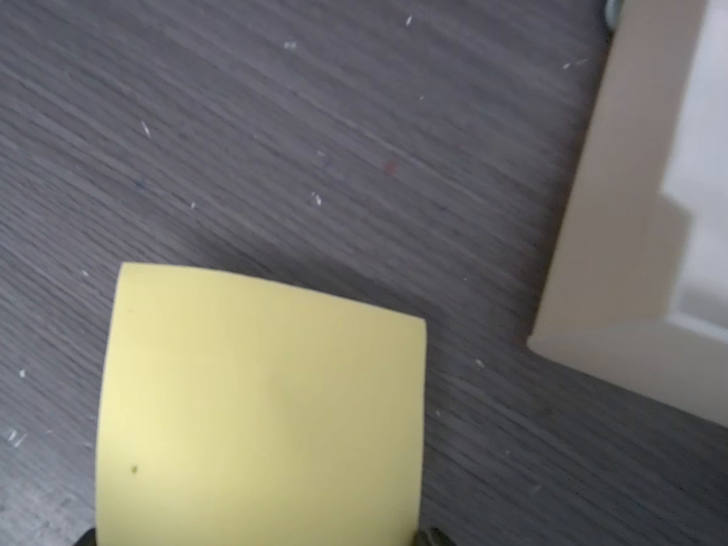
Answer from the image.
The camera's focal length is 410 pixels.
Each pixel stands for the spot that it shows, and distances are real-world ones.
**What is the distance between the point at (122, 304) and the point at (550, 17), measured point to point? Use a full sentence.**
The estimated distance from the point at (550, 17) to the point at (122, 304) is 0.166m.

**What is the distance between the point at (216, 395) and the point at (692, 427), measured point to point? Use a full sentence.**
The estimated distance from the point at (692, 427) to the point at (216, 395) is 0.136m.

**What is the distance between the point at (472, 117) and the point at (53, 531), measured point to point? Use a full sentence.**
The estimated distance from the point at (53, 531) to the point at (472, 117) is 0.172m.

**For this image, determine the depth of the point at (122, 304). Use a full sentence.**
The camera's distance to the point at (122, 304) comes out to 0.073m.

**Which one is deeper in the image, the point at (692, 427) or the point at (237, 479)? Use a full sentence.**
Measured from the camera, the farther of the point at (237, 479) and the point at (692, 427) is the point at (692, 427).

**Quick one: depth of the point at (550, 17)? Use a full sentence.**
Along the camera's viewing axis, the point at (550, 17) is 0.166m out.

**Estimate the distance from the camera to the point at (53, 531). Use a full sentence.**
From where the picture was taken, the point at (53, 531) is about 0.093m away.

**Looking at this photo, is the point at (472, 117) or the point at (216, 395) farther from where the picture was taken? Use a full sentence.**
Between the point at (472, 117) and the point at (216, 395), the greater distance from the camera belongs to the point at (472, 117).

